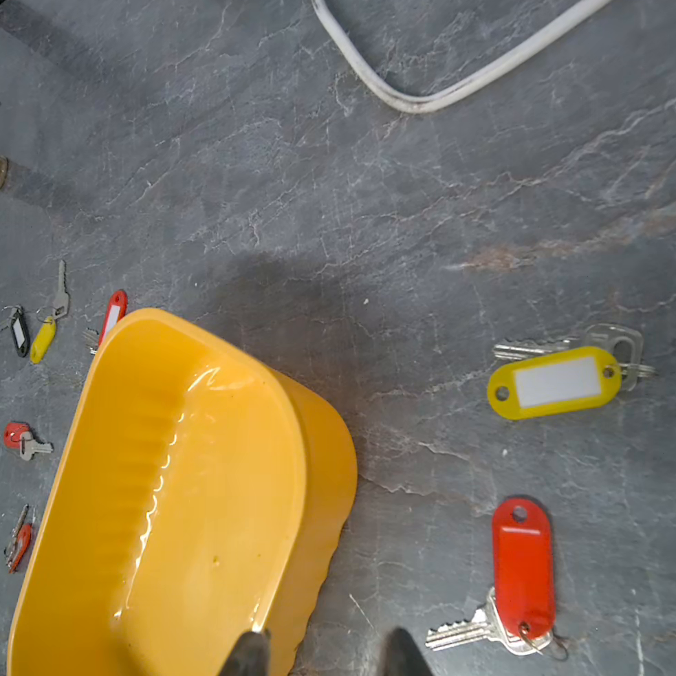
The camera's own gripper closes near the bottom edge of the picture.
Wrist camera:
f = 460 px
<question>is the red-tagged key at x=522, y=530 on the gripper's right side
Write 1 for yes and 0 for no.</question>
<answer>1</answer>
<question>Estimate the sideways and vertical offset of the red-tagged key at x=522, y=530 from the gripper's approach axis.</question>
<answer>7.9 cm to the right, 4.7 cm down</answer>
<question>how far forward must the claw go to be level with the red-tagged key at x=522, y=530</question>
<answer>7.9 cm</answer>
